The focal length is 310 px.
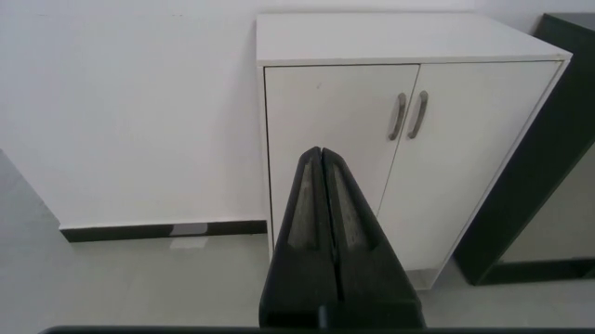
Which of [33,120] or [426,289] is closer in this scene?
[33,120]

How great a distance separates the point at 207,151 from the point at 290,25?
450 mm

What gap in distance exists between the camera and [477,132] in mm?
628

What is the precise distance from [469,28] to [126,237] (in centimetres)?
122.3

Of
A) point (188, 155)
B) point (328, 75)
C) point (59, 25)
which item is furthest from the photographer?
point (188, 155)

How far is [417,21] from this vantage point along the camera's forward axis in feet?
2.192

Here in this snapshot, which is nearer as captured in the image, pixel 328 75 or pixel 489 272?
pixel 328 75

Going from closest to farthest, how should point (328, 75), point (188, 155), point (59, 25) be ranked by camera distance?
point (328, 75) → point (59, 25) → point (188, 155)

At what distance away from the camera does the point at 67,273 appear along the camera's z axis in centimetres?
101.3

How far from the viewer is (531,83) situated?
22.29 inches

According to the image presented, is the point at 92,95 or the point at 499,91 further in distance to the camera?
the point at 92,95

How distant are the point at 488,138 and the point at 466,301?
2.141 ft

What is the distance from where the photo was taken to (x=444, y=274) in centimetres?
107.2

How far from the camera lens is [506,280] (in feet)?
3.466

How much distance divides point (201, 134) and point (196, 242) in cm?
45.1

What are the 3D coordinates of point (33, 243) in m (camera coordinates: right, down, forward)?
(-0.946, 0.267, 1.085)

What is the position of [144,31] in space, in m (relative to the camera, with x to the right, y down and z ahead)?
(-0.340, -0.312, 0.679)

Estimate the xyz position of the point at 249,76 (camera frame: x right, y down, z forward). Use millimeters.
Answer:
(-116, -235, 766)

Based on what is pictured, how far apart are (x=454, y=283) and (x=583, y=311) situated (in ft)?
1.369

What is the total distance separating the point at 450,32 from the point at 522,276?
933mm

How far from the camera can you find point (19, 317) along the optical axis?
0.907m

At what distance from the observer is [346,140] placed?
1.963 ft

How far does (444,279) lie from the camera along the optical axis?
3.481 feet
